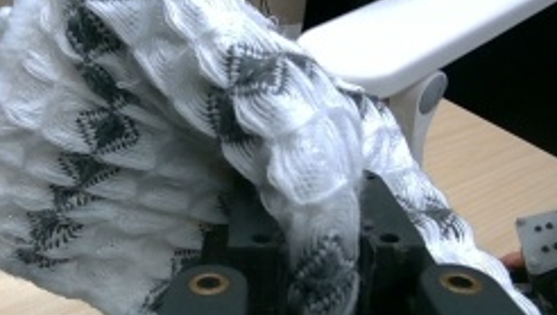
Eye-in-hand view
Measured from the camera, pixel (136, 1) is 0.082 meters away.
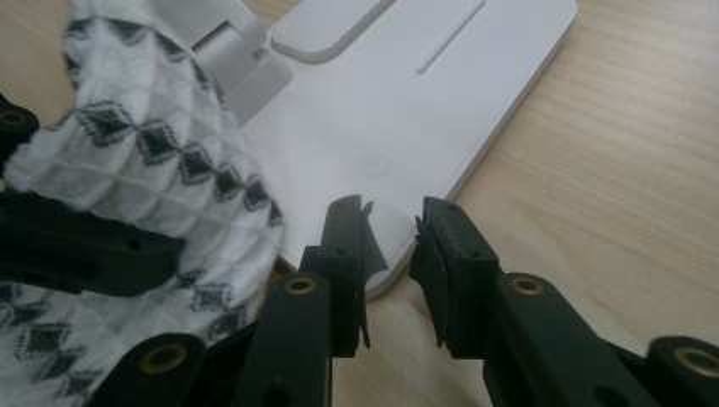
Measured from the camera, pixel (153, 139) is 0.089 meters away.
